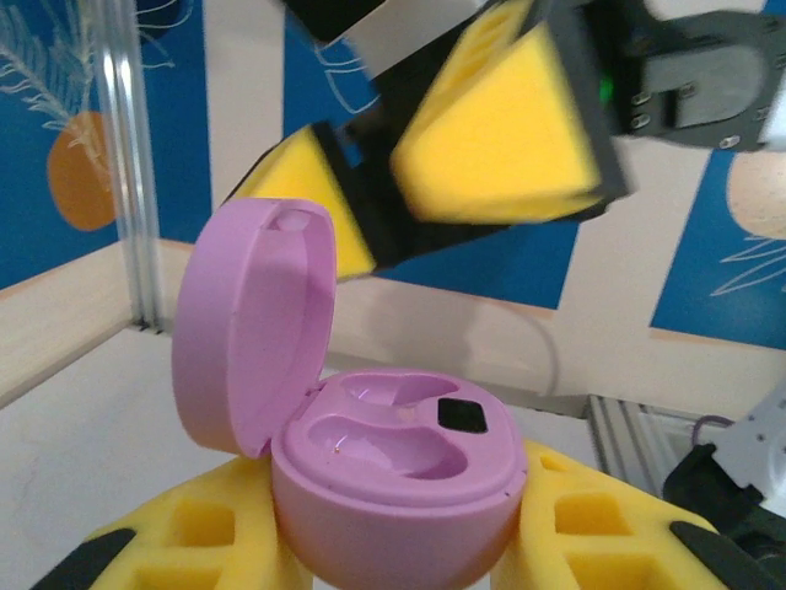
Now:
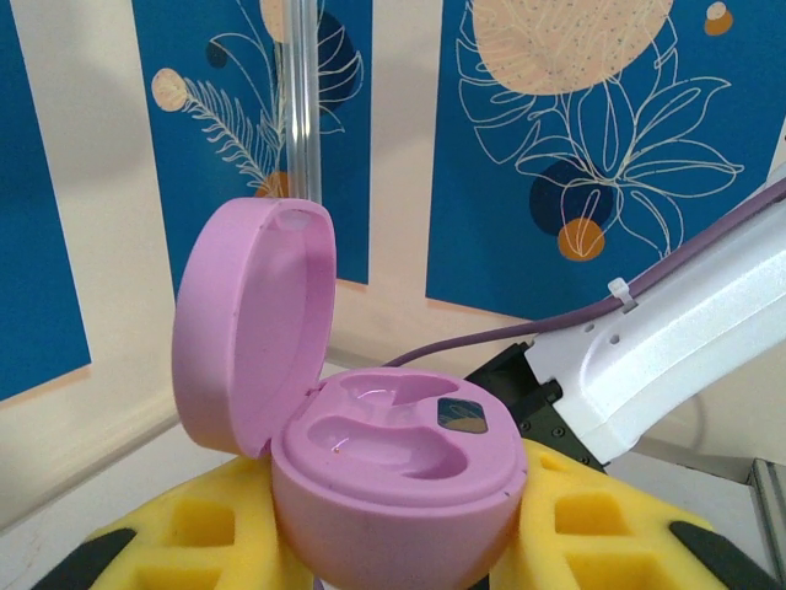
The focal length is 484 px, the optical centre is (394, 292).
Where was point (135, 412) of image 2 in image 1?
out of view
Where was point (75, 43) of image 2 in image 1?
out of view
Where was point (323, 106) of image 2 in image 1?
[144, 32]
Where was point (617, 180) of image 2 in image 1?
hidden
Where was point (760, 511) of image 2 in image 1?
[595, 441]
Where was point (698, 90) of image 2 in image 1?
hidden
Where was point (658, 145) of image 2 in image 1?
hidden
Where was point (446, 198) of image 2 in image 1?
hidden
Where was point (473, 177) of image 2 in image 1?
hidden
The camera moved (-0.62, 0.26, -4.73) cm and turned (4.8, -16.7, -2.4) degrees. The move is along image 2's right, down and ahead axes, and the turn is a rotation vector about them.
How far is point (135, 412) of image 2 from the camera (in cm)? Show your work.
In image 1: out of view, so can't triangulate
Depth by eye ≈ 64.3 cm
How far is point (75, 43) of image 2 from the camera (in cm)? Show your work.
In image 1: out of view, so can't triangulate
Depth by eye ≈ 49.6 cm
